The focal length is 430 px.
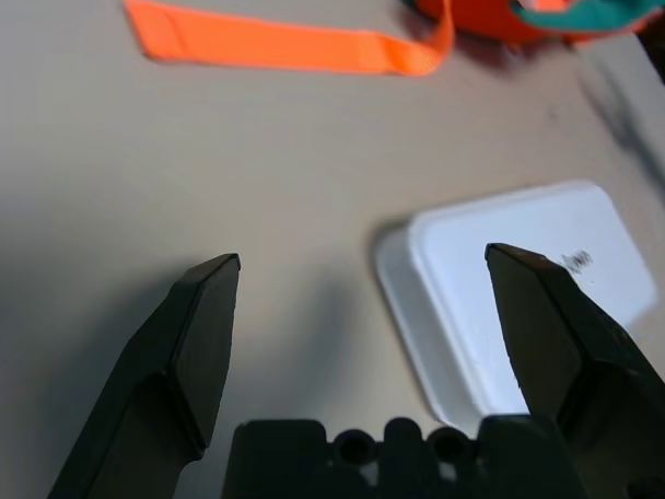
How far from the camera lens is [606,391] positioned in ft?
0.238

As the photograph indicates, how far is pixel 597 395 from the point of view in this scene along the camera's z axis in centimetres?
7.5

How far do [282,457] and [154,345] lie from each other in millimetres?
34

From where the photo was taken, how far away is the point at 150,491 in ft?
0.249

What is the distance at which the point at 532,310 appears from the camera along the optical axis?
0.097m

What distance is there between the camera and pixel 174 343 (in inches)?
3.19

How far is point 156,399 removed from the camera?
0.257ft

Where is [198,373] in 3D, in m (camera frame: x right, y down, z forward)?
(-0.028, 0.026, 0.090)

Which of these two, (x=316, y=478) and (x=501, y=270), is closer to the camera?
(x=316, y=478)

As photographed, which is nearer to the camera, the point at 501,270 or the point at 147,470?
the point at 147,470

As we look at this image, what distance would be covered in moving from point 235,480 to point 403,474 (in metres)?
0.023

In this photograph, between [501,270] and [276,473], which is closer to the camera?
[276,473]

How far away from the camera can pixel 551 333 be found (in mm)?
86

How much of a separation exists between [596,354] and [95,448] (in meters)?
0.080

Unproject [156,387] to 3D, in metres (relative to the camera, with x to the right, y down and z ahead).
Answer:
(-0.031, 0.025, 0.077)

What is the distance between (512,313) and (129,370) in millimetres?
87

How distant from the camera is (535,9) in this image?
0.249 metres

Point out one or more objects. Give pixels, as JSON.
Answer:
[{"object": "case", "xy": [475, 285]}]
